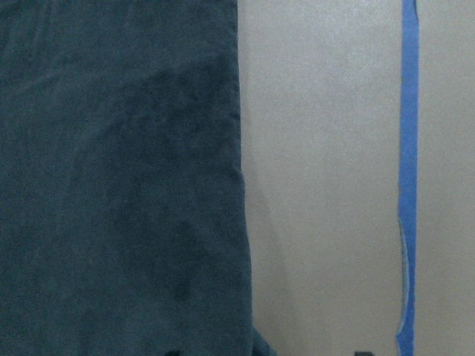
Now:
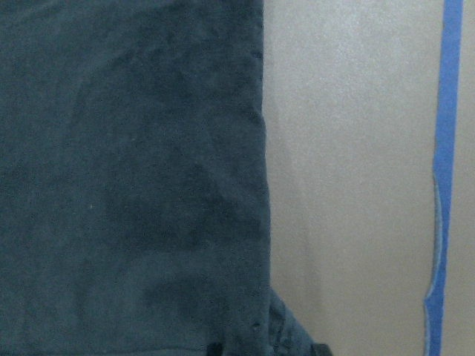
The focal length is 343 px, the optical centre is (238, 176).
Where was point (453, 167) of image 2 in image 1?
[416, 211]
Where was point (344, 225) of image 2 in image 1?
[320, 268]
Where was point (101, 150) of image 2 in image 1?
[98, 208]
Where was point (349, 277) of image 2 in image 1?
[327, 317]
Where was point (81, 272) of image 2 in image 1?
[84, 322]
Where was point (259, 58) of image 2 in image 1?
[236, 119]
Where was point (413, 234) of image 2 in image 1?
[382, 275]
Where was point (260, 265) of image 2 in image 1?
[243, 312]
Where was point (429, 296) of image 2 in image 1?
[400, 331]
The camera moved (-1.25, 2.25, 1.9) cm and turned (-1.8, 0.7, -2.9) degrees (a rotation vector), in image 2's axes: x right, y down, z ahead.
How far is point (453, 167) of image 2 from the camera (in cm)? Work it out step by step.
Same point in image 1: (416, 211)
Lens distortion: small
Without the rotation = (416, 211) rotated by (1.8, -0.7, 2.9) degrees = (408, 209)
Disparity in x = 408 - 453 = -45 px
Pixels from centre = 408 - 238 = 170 px
Depth = (focal length * move right - pixels from centre * move ahead) / disparity = (343 * (-1.25) - 170 * 1.9) / (-45) = (-428.75 - 323) / (-45) = -751.75 / (-45) = 16.7 cm
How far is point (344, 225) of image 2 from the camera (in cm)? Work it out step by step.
Same point in image 1: (320, 268)
Lens distortion: small
Without the rotation = (320, 268) rotated by (1.8, -0.7, 2.9) degrees = (311, 260)
Disparity in y = 260 - 225 = 35 px
Pixels from centre = 260 - 176 = 84 px
Depth = (focal length * move down - pixels from centre * move ahead) / disparity = (343 * 2.25 - 84 * 1.9) / 35 = (771.75 - 159.6) / 35 = 612.15 / 35 = 17.5 cm
